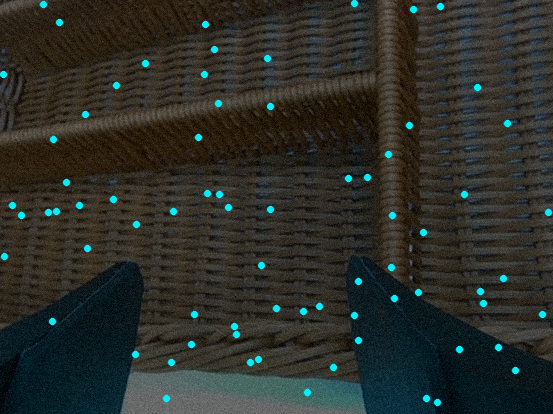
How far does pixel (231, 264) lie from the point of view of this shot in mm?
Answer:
255 millimetres.
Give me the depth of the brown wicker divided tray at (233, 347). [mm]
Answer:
184 millimetres.
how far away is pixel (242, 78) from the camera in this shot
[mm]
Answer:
284 millimetres.
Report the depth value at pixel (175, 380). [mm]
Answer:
256 millimetres.
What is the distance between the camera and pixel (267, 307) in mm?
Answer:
241 millimetres.
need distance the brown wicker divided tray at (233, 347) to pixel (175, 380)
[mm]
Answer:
86 millimetres.
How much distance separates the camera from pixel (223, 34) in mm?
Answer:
298 millimetres.
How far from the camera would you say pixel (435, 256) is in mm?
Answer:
218 millimetres.
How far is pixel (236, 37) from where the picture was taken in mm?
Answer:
293 millimetres.
